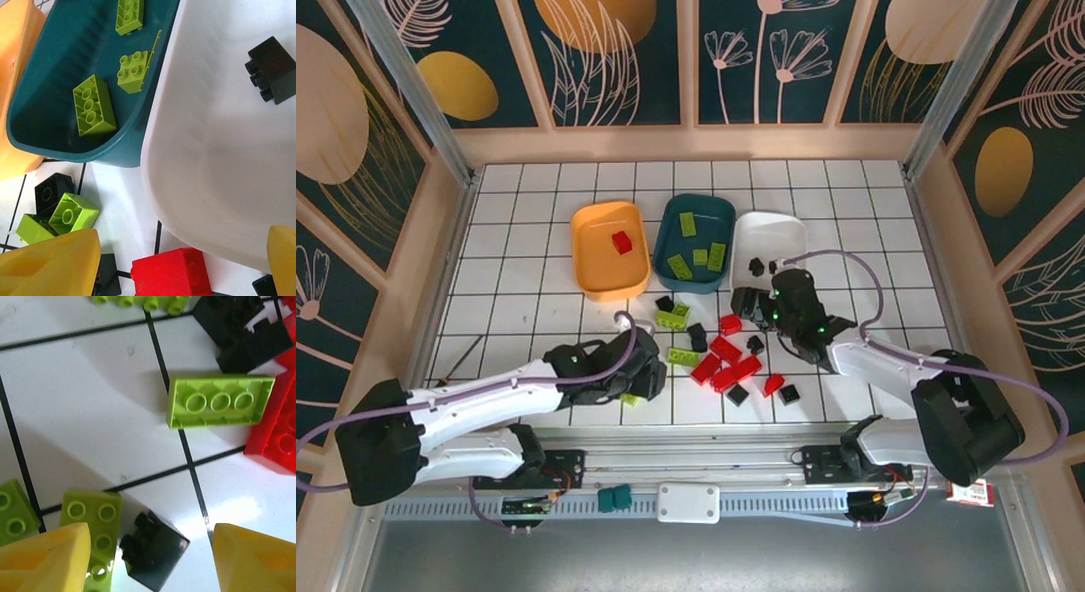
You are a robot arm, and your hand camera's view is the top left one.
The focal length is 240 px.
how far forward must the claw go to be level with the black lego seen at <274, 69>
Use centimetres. ~9.2 cm
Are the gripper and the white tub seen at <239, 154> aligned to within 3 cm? no
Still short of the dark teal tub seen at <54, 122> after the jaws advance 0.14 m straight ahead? yes
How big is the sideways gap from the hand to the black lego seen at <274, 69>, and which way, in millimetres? 60 mm right
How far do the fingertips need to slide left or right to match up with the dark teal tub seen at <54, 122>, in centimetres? 13.5 cm left
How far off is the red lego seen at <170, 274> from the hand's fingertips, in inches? ~2.7 in
